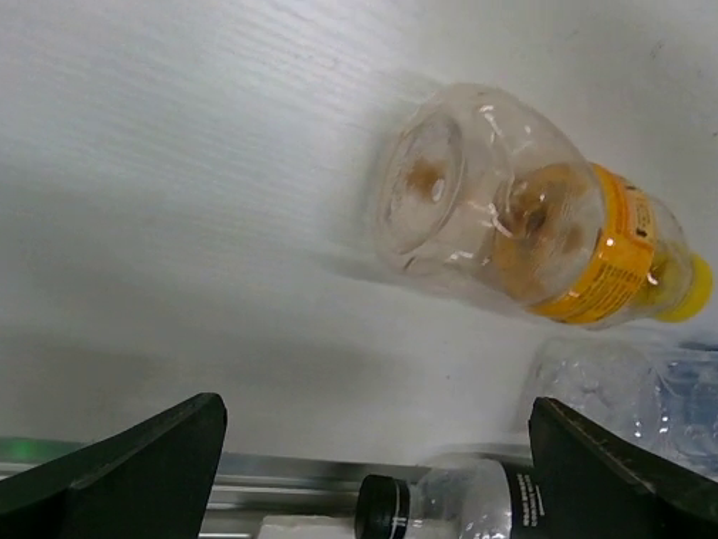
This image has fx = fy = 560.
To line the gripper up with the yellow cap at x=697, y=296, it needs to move one hundred twenty-nine millimetres right.
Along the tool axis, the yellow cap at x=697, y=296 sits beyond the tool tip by seventy-nine millimetres.
